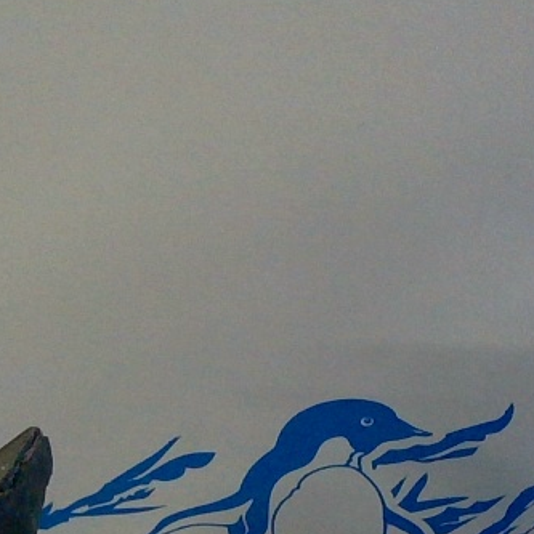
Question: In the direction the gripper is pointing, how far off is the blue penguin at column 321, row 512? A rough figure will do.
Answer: 89 mm in the pointing direction.

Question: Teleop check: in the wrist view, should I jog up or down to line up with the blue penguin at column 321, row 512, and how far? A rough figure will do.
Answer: That's 106 mm down, gripper frame.

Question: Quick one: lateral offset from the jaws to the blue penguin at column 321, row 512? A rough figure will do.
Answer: About 19 mm right.

